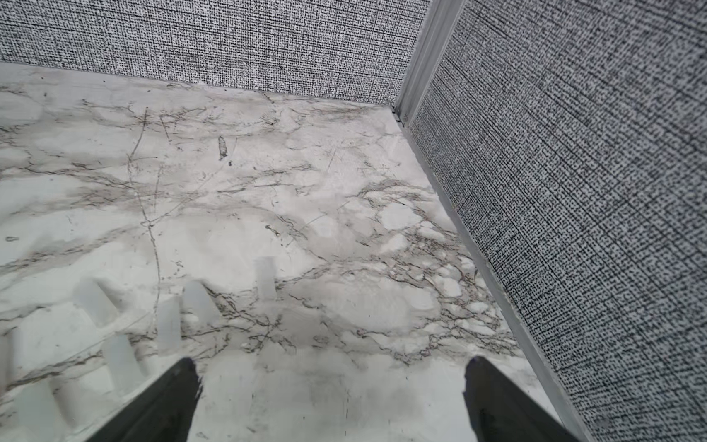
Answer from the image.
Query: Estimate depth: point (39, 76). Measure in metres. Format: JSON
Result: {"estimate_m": 0.340}
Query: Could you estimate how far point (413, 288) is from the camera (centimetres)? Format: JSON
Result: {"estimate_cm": 29.5}
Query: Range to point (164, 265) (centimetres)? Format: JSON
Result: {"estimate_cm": 23.7}
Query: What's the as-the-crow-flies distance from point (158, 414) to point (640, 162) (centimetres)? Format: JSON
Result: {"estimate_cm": 37.3}
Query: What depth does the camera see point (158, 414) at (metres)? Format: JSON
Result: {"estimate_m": 0.072}
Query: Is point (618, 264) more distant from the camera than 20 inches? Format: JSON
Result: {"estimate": false}
